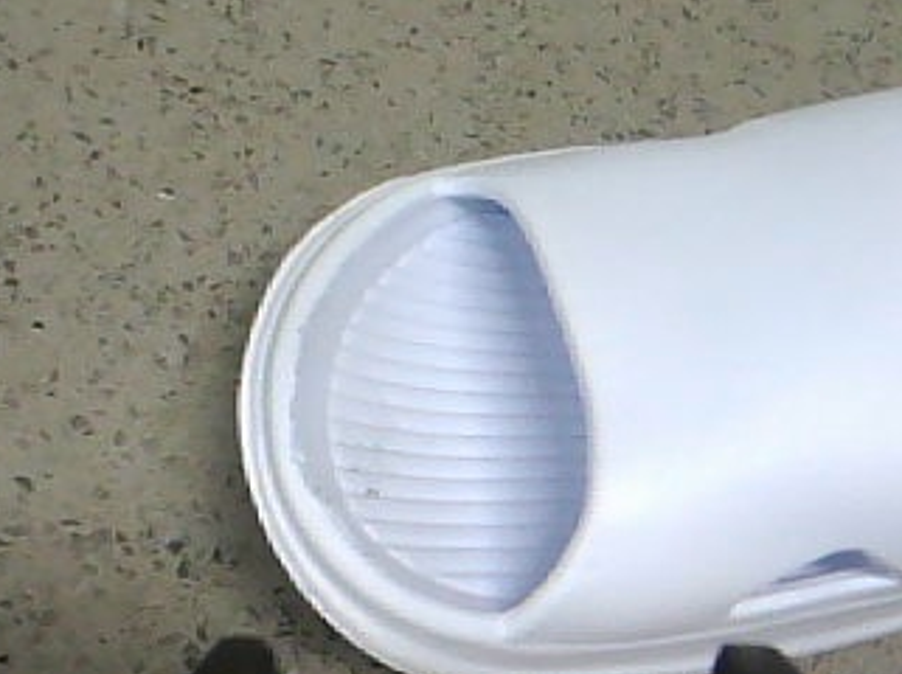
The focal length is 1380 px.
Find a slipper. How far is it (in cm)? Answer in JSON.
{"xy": [830, 374], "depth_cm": 21.8}
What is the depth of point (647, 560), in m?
0.208
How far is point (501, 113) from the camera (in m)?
0.286
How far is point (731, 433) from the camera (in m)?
0.213
